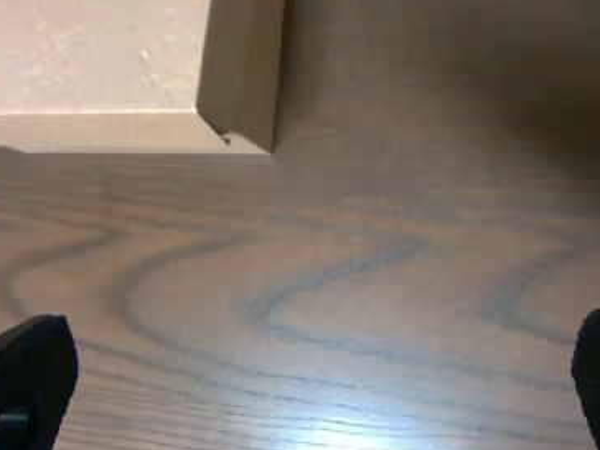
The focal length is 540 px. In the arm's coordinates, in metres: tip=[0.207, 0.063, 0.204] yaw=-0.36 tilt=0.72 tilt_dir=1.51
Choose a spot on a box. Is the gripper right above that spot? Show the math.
Box: at (89, 38)
Spot straight below the gripper: (418, 316)
Offset right in the picture ≈ -0.147 m
Offset up in the picture ≈ 0.134 m
Picture right, in the arm's axes = (cos(yaw), sin(yaw)) = (cos(-0.36), sin(-0.36)) = (0.936, -0.352)
Picture up, in the arm's axes = (-sin(yaw), cos(yaw)) = (0.352, 0.936)
Move = offset right × picture right + offset up × picture up = -0.147 × (0.936, -0.352) + 0.134 × (0.352, 0.936) = (-0.090, 0.177) m
New position = tip + move = (0.207, 0.063) + (-0.090, 0.177) = (0.117, 0.240) m
Length of the move = √((-0.090)² + 0.177²) = 0.199 m
Lined up (within 0.02 m)? 0.199 ≥ 0.02, so no
